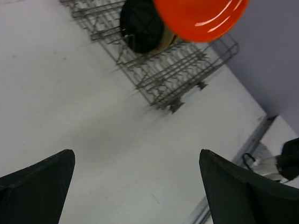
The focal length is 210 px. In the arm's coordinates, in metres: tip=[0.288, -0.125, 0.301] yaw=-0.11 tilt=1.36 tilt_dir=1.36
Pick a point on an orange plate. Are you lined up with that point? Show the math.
Orange plate: at (201, 18)
Going straight down, the gripper lands at: (79, 203)
Gap right in the picture ≈ 0.080 m
Gap up in the picture ≈ 0.179 m
Picture right, in the arm's axes = (cos(yaw), sin(yaw)) = (cos(-0.11), sin(-0.11)) = (0.994, -0.110)
Picture up, in the arm's axes = (-sin(yaw), cos(yaw)) = (0.110, 0.994)
Move = gap right × picture right + gap up × picture up = 0.080 × (0.994, -0.110) + 0.179 × (0.110, 0.994) = (0.099, 0.169) m
Goal = tip + move = (0.288, -0.125) + (0.099, 0.169) = (0.387, 0.044) m
Length of the move = √(0.099² + 0.169²) = 0.196 m
Lined up (within 0.02 m)? 0.196 ≥ 0.02, so no
